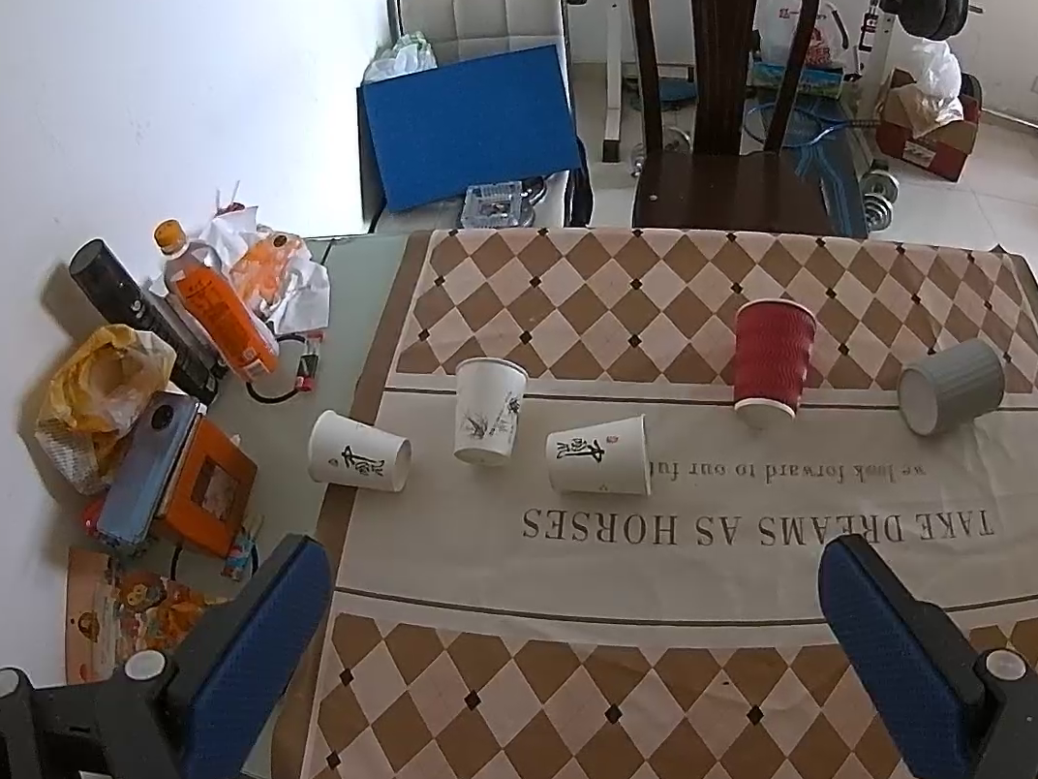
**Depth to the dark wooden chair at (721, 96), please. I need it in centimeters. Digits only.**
123.7

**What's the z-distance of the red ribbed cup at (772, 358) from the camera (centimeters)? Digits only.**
54.9

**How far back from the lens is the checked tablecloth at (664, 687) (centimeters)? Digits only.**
44.7

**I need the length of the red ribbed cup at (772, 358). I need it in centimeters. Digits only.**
12.6

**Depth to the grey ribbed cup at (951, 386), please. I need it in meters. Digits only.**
0.504

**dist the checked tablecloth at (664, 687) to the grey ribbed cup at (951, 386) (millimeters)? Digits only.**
395

